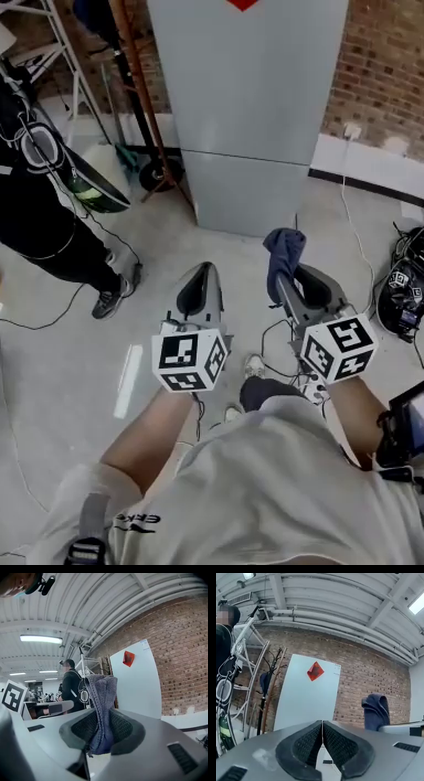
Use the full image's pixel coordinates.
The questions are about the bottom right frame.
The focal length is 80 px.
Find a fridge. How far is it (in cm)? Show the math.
Position in the image: (305, 695)
Endpoints: (281, 691), (335, 702)
Size in the image = sqrt((335 - 281)**2 + (702 - 691)**2) = 55 px
Real size ~ 52.1 cm
Depth = focal length * real size / size in the image = 80 * 52.1 / 55 = 75.8 cm
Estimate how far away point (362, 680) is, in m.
1.50
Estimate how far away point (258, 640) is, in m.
1.10
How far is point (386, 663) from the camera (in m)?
1.69
